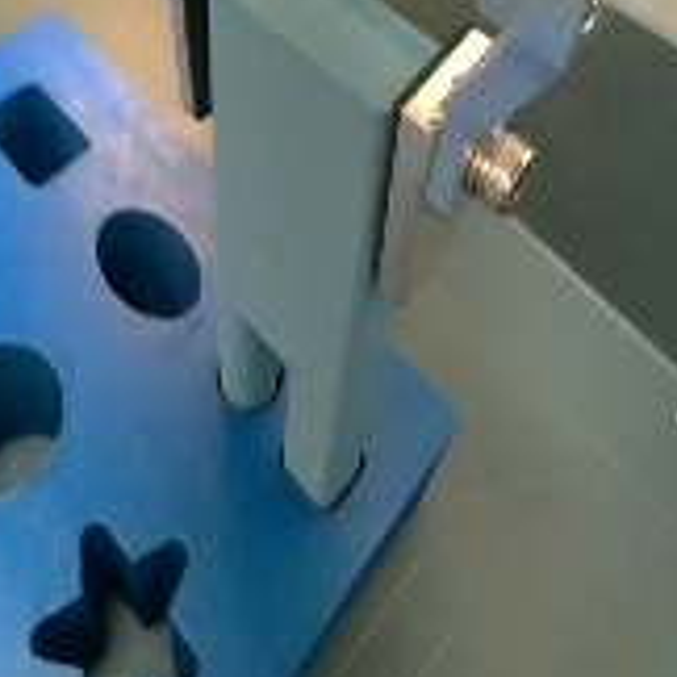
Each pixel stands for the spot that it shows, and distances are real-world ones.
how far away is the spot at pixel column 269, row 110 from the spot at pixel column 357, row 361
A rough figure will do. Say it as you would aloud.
Five centimetres
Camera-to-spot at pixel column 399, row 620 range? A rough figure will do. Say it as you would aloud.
Twenty-four centimetres
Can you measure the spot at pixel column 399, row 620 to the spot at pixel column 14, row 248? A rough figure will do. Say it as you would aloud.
Seventeen centimetres
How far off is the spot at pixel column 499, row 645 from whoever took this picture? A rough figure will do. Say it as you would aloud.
Twenty-five centimetres
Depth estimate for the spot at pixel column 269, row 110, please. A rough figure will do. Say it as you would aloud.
Thirteen centimetres
